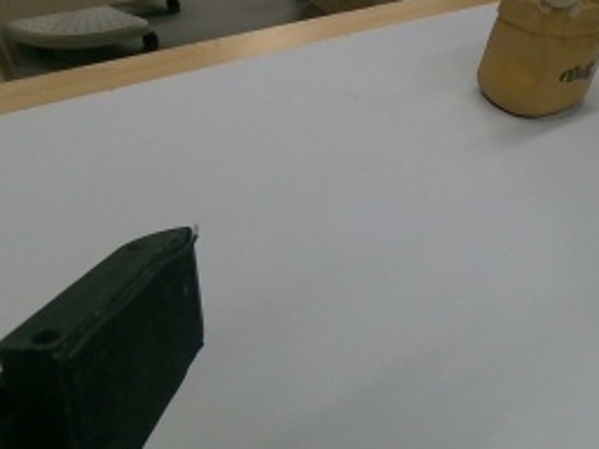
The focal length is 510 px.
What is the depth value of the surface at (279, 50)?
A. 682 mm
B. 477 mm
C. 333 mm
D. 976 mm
B.
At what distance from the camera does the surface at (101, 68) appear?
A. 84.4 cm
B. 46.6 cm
B.
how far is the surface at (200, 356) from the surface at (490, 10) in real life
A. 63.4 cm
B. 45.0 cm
B.
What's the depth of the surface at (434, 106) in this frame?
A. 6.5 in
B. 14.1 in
B.
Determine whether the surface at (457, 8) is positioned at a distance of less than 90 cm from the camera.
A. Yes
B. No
A.
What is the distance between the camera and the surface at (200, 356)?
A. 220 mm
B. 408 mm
A.
